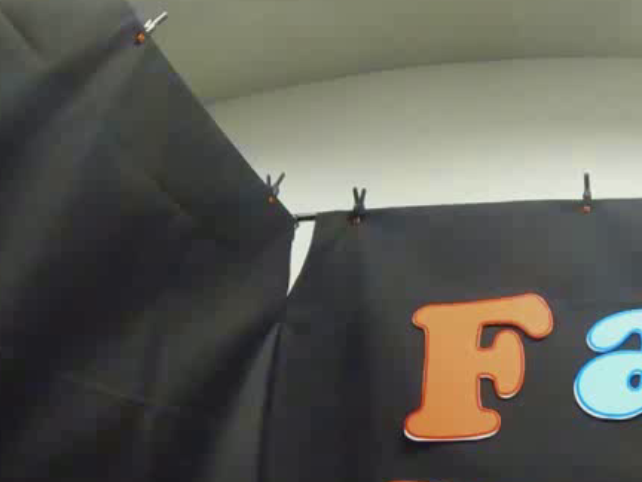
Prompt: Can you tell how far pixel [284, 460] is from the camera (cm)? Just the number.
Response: 83.7

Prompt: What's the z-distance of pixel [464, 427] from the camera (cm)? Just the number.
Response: 71.3

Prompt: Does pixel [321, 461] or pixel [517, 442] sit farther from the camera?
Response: pixel [321, 461]

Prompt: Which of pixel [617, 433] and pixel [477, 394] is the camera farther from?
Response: pixel [477, 394]

